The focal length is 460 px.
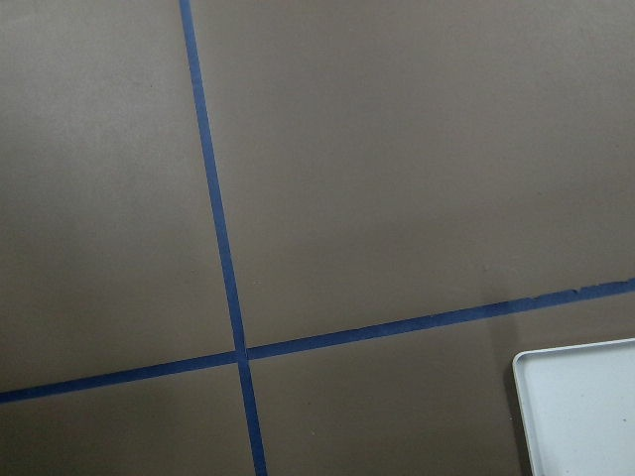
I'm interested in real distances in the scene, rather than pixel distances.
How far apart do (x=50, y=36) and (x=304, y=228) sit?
0.323m

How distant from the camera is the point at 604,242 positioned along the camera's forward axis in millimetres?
347

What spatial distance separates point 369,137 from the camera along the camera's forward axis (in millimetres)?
386

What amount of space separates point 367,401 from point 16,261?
34.5cm

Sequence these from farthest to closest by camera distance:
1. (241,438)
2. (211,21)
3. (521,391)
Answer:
(211,21) > (241,438) > (521,391)

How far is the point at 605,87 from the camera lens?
35.9 centimetres

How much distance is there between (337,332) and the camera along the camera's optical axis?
1.225 ft

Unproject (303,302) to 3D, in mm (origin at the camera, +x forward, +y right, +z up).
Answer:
(381, -12, -51)

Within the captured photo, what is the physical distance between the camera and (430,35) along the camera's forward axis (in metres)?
0.387

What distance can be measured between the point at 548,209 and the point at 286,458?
0.284 m

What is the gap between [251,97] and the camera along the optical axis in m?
0.408

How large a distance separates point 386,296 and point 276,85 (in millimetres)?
205

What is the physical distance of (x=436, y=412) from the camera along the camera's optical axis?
0.354m

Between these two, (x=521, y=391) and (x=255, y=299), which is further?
(x=255, y=299)

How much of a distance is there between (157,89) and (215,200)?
0.398 ft

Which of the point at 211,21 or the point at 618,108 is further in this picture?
the point at 211,21

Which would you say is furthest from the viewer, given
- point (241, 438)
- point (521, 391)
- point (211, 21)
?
point (211, 21)

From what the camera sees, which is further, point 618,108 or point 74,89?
point 74,89

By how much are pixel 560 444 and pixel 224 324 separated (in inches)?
10.74

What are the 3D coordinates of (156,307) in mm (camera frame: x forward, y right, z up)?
(402, -141, -59)

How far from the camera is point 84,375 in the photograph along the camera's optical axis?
0.406 metres

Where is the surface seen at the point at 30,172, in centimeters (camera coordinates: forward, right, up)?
(43.9, -27.4, 6.6)

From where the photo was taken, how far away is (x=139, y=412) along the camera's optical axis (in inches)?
15.51
